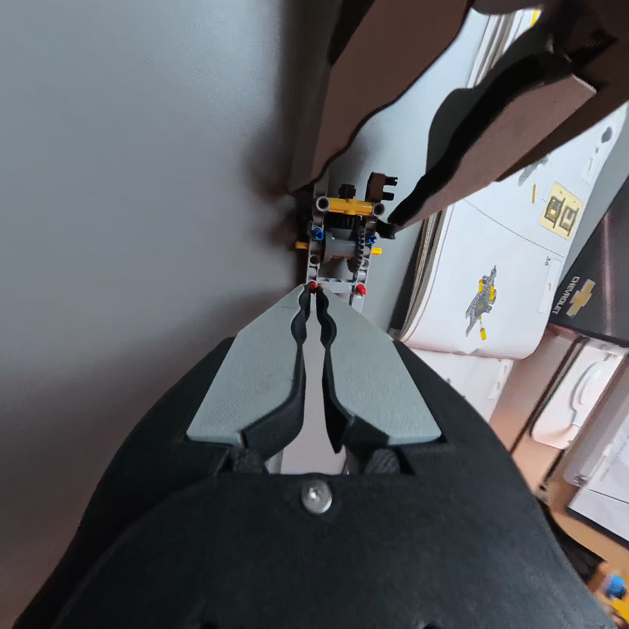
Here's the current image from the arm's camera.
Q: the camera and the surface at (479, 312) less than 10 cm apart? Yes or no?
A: no
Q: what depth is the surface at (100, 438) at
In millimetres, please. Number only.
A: 153
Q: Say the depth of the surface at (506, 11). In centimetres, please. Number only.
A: 9.3
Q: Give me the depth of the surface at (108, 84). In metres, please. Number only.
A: 0.112
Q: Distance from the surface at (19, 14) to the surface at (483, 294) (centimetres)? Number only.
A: 31.1
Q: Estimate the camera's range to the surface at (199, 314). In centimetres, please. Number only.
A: 15.4
